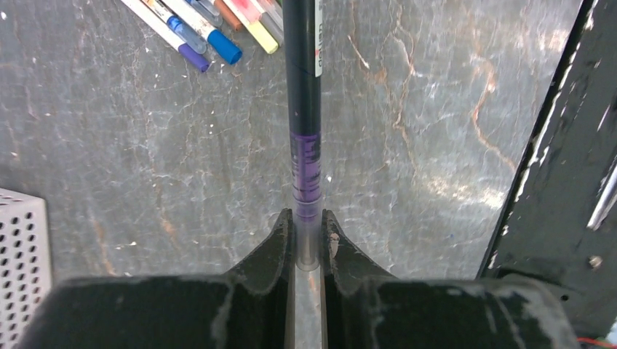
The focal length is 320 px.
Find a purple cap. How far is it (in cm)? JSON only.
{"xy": [193, 57], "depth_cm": 30.0}
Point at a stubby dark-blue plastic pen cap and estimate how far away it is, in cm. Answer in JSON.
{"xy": [225, 47], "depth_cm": 28.8}
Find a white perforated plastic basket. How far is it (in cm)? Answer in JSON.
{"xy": [24, 241], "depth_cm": 37.1}
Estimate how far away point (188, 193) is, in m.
0.347
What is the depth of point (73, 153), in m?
0.366
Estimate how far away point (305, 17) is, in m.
0.073
